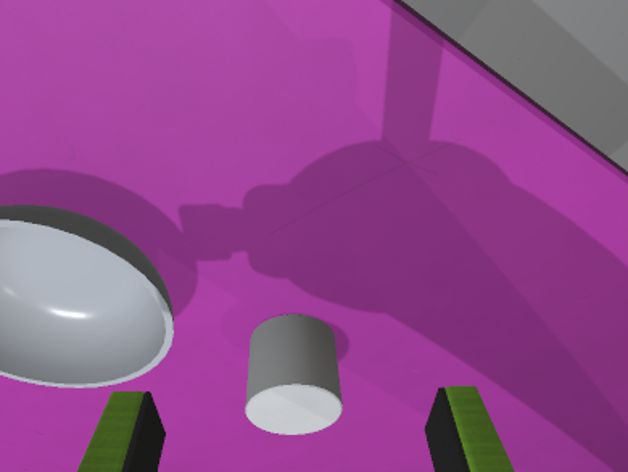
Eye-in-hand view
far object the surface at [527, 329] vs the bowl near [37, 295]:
The surface at [527, 329]
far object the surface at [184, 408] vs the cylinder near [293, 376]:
The surface at [184, 408]
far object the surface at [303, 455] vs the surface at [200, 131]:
The surface at [303, 455]
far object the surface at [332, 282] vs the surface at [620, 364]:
The surface at [620, 364]
